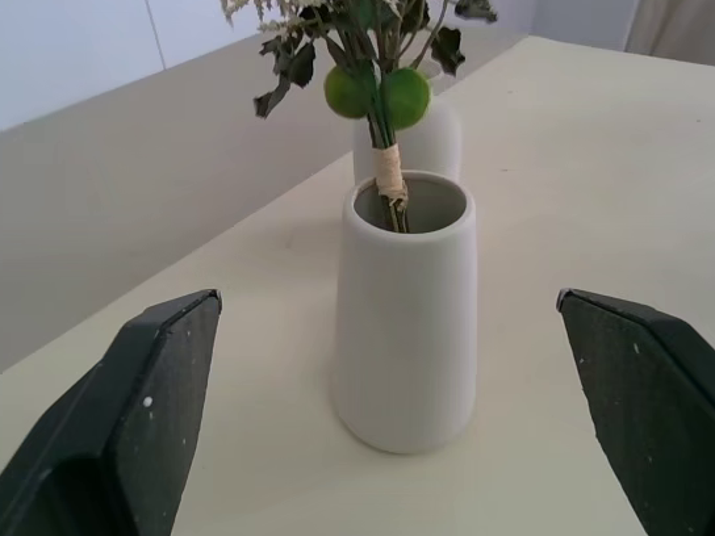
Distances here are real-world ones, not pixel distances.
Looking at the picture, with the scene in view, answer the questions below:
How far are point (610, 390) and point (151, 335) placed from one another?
74mm

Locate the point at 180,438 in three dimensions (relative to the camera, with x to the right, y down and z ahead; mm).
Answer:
(-27, 26, 78)

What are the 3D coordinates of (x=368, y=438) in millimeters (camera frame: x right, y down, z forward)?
(6, 92, 279)

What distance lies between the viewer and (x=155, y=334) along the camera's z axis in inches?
2.94

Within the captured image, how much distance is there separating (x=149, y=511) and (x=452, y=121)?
1.066 feet

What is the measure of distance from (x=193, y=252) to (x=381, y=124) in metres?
0.24

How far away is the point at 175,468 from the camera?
75mm

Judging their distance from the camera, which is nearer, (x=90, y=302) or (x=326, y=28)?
(x=326, y=28)

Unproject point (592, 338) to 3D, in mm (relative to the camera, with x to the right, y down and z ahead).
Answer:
(42, 13, 94)

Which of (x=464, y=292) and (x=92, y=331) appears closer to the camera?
(x=464, y=292)

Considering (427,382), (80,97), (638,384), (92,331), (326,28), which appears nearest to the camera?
(638,384)

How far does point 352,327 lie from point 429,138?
152 millimetres

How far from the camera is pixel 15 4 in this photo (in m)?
0.58

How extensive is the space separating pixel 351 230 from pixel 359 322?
0.160ft

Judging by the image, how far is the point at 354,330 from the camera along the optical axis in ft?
0.85

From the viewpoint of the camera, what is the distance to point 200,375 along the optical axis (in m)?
0.09

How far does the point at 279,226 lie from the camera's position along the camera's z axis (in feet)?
1.42

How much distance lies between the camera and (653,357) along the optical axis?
75 mm

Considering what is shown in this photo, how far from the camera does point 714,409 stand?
0.06 metres

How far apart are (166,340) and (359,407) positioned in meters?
0.21

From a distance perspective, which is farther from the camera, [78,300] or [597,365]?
[78,300]

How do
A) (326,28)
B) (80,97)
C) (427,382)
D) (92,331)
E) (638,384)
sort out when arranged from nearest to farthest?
(638,384), (326,28), (427,382), (92,331), (80,97)

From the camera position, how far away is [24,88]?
2.060ft
